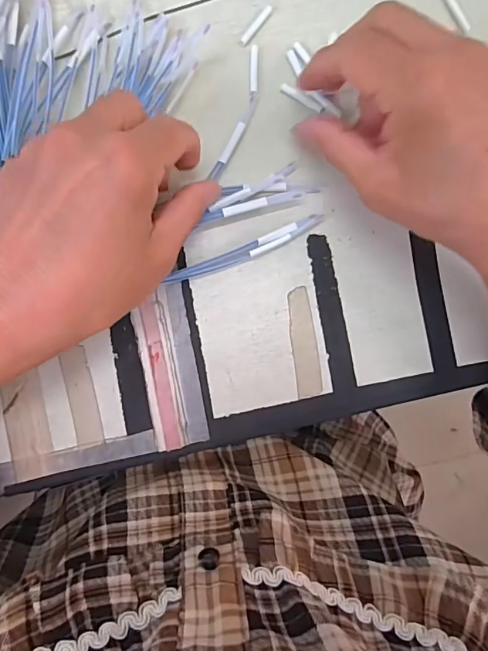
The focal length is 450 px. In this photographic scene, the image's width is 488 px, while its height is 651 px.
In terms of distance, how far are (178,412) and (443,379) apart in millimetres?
155

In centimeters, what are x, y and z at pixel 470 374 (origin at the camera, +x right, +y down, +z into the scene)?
(13.1, 2.8, 27.2)

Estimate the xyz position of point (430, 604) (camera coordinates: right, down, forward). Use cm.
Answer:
(8.2, 12.3, 20.9)

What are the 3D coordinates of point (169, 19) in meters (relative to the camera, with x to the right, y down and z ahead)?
(-0.041, -0.167, 0.236)

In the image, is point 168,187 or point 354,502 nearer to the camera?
point 168,187

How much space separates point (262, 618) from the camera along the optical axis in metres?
0.190

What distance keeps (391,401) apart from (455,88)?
0.165 meters

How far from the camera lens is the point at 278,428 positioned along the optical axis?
0.261 m

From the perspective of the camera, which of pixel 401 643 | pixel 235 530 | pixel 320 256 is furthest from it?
pixel 320 256

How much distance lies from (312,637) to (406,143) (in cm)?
20.4

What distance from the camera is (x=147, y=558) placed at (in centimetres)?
22.6

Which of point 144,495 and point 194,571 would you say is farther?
point 144,495

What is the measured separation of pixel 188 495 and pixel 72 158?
18.1cm

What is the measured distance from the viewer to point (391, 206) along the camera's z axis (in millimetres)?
215

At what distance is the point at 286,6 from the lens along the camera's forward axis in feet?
0.821

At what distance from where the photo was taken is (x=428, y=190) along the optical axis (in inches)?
7.89

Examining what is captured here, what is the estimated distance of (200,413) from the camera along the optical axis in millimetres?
252

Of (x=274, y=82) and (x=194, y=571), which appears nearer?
(x=194, y=571)

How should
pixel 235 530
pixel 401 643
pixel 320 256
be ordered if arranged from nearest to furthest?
pixel 401 643, pixel 235 530, pixel 320 256

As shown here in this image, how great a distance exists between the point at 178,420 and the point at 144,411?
0.065ft

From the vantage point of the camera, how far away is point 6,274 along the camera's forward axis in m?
0.163

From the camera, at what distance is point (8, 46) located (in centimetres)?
21.9

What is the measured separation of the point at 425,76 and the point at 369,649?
0.768 feet
